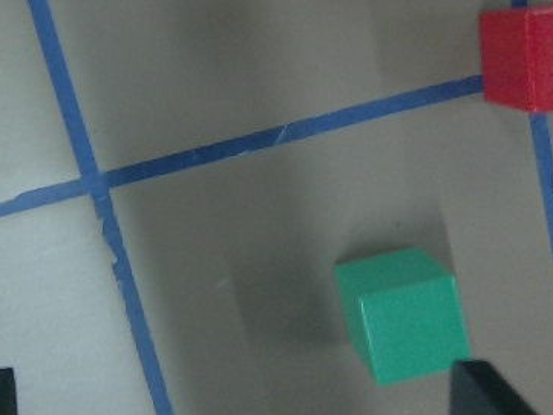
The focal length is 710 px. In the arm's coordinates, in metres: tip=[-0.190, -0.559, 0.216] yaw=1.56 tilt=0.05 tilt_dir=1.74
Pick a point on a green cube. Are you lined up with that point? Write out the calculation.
Green cube: at (402, 305)
Where the gripper would land: (180, 188)
Gap right in the picture: about 0.106 m
Gap up in the picture: about -0.053 m
Picture right, in the arm's axes = (cos(yaw), sin(yaw)) = (cos(1.56), sin(1.56)) = (0.011, 1.000)
Picture up, in the arm's axes = (-sin(yaw), cos(yaw)) = (-1.000, 0.011)
Move = gap right * picture right + gap up * picture up = 0.106 * (0.011, 1.000) + (-0.053) * (-1.000, 0.011) = (0.054, 0.105) m
New position = tip + move = (-0.190, -0.559) + (0.054, 0.105) = (-0.136, -0.454) m
Distance to move = sqrt(0.054^2 + 0.105^2) = 0.118 m
Lined up (within 0.02 m)? 0.118 >= 0.02, so no
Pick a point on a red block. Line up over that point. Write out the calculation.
Red block: at (552, 57)
Where the gripper would land: (180, 188)
Gap right in the picture: about 0.172 m
Gap up in the picture: about 0.067 m
Picture right, in the arm's axes = (cos(yaw), sin(yaw)) = (cos(1.56), sin(1.56)) = (0.011, 1.000)
Picture up, in the arm's axes = (-sin(yaw), cos(yaw)) = (-1.000, 0.011)
Move = gap right * picture right + gap up * picture up = 0.172 * (0.011, 1.000) + 0.067 * (-1.000, 0.011) = (-0.065, 0.173) m
New position = tip + move = (-0.190, -0.559) + (-0.065, 0.173) = (-0.255, -0.386) m
Distance to move = sqrt((-0.065)^2 + 0.173^2) = 0.185 m
Lined up before the move (within 0.02 m)? 0.185 >= 0.02, so no
